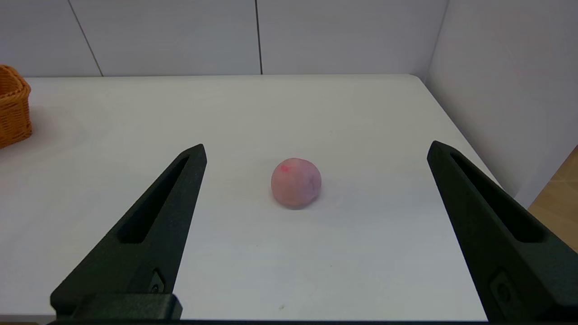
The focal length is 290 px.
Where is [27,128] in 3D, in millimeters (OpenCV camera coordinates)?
(-431, -58, 476)

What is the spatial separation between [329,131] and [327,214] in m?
0.18

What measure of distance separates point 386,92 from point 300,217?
0.38 meters

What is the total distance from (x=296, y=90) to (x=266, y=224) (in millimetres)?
359

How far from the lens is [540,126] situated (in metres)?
0.35

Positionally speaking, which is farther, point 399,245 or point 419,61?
point 419,61

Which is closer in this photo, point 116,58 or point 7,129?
point 7,129

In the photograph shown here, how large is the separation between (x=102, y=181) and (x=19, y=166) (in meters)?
0.15

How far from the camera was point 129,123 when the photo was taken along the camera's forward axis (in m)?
0.51

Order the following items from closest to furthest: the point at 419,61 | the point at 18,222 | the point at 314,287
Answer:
the point at 314,287 → the point at 18,222 → the point at 419,61

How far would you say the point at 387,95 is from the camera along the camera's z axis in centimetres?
57.8

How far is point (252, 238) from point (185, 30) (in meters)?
0.51

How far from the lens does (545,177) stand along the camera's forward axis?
354mm

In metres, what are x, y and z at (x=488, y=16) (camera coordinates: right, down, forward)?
(0.310, -0.230, 0.452)

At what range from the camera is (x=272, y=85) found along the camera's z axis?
0.63 m

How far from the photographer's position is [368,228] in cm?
31.8

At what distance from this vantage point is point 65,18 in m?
0.61

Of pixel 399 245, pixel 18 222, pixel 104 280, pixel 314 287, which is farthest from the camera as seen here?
pixel 18 222

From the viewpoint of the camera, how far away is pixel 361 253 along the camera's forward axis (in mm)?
293

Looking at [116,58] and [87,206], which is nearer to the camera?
[87,206]

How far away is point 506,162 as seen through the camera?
407 mm

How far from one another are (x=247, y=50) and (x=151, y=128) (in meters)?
0.28

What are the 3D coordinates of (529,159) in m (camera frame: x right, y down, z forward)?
(0.303, -0.006, 0.366)
